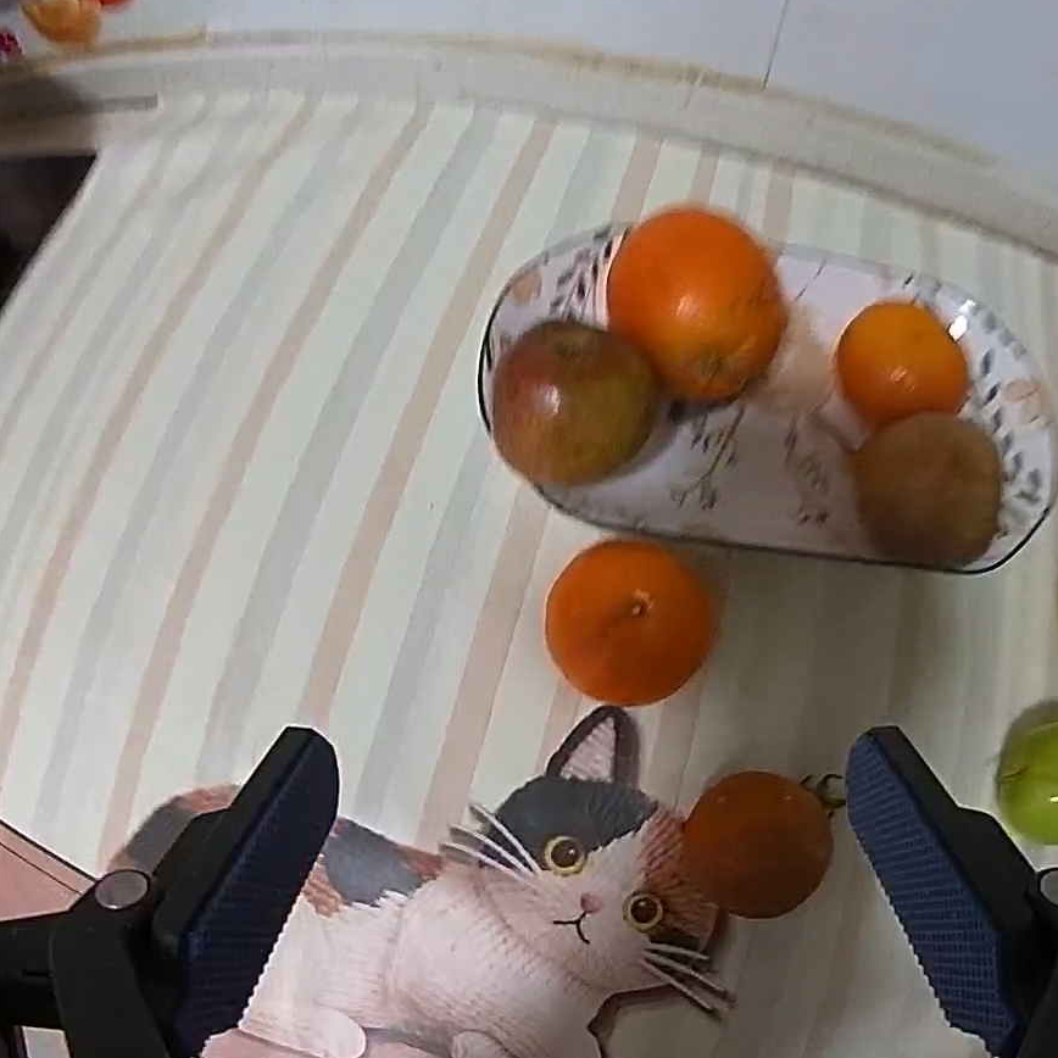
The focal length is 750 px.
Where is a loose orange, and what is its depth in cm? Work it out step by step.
Position in the image: (630, 622)
Endpoints: (544, 609), (714, 637)
Span in the image = sqrt((714 - 544)**2 + (637 - 609)**2) = 172 px
Real span ~ 6.4 cm
Distance = focal length * real span / span in the image = 750 * 6.4 / 172 = 27.9 cm
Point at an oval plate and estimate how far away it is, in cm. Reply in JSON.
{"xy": [1028, 415], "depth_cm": 32.7}
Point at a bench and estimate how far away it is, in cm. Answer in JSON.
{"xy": [193, 384], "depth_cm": 34.3}
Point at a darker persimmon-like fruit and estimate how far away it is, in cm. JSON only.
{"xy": [756, 844], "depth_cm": 23.7}
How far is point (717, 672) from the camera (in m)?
0.304
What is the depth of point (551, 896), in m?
0.271
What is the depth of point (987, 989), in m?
0.061
